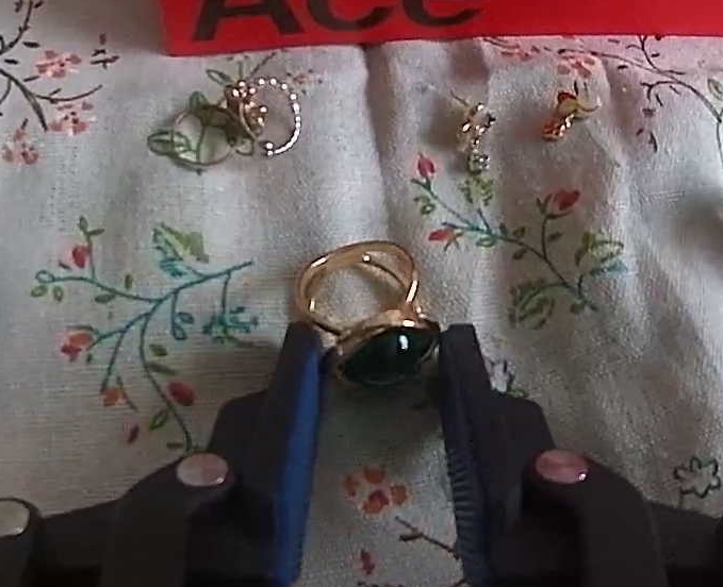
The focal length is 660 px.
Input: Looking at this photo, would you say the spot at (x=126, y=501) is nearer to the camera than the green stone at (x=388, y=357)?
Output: yep
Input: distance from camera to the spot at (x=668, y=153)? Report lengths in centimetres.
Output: around 14.0 centimetres
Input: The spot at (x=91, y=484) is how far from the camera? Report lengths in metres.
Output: around 0.108 metres
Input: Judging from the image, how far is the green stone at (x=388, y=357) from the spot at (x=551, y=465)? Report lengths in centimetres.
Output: around 4.2 centimetres
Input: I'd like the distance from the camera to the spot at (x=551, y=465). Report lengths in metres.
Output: around 0.081 metres
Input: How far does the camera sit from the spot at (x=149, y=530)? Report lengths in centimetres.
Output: around 7.1 centimetres
